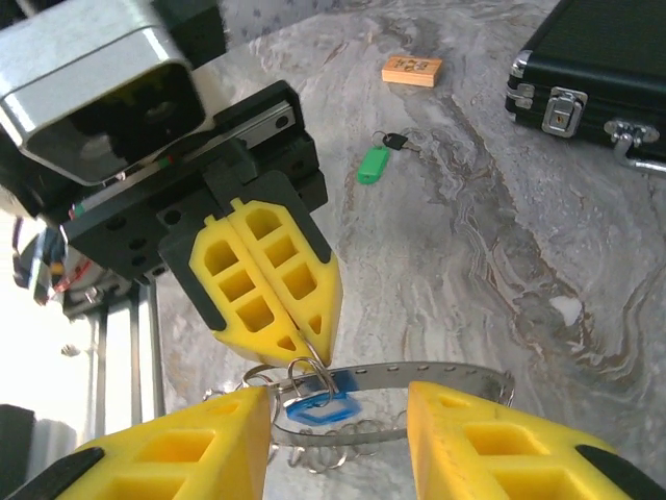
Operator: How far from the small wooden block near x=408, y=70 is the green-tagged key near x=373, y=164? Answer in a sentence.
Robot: Going straight from the green-tagged key near x=373, y=164 to the small wooden block near x=408, y=70 covers 5.1 inches.
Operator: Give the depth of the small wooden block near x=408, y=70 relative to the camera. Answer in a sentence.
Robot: The distance from the camera to the small wooden block near x=408, y=70 comes out to 17.2 inches.
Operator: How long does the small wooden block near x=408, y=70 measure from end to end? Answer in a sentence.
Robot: The longest visible dimension of the small wooden block near x=408, y=70 is 2.4 inches.
